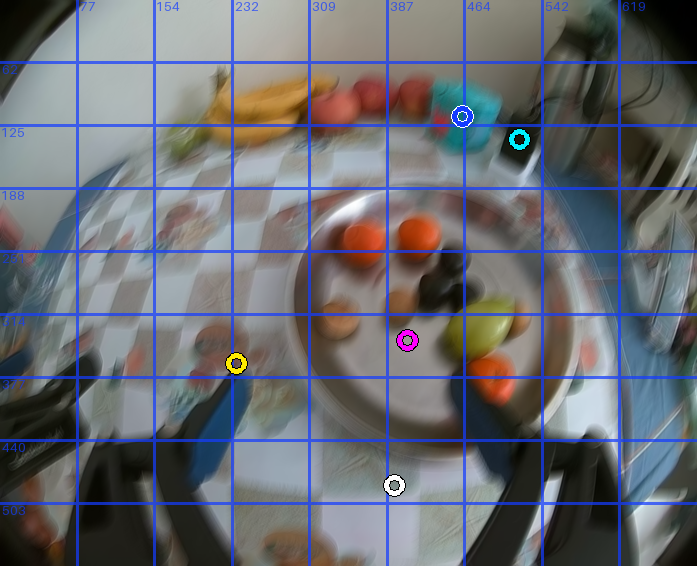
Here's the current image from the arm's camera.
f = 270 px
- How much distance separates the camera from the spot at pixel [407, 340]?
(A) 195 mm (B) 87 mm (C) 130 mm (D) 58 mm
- (A) 195 mm
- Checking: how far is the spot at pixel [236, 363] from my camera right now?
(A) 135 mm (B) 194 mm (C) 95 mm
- (B) 194 mm
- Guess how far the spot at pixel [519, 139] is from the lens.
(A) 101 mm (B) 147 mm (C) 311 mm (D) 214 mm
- (D) 214 mm
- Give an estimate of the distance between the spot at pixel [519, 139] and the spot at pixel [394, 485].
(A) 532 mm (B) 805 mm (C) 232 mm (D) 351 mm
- (D) 351 mm
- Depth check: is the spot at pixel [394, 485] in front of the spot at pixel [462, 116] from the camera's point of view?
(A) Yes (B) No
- (A) Yes
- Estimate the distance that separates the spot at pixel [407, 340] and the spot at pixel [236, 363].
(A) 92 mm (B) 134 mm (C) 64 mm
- (B) 134 mm
